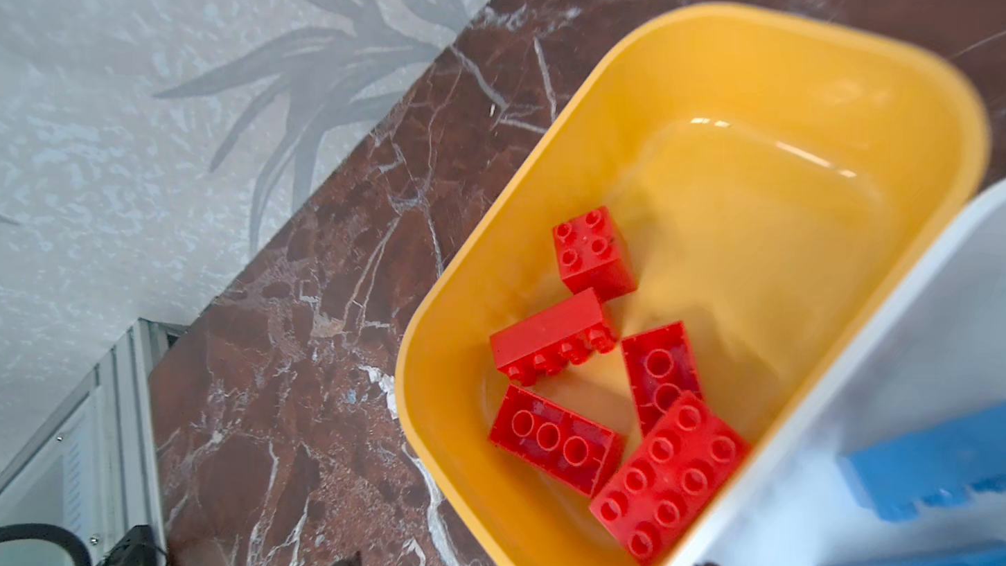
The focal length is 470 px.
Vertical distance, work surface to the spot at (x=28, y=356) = 2.1 inches
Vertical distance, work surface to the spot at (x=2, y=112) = 6.7 inches
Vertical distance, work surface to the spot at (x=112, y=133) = 4.4 inches
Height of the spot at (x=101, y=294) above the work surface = 1.6 inches
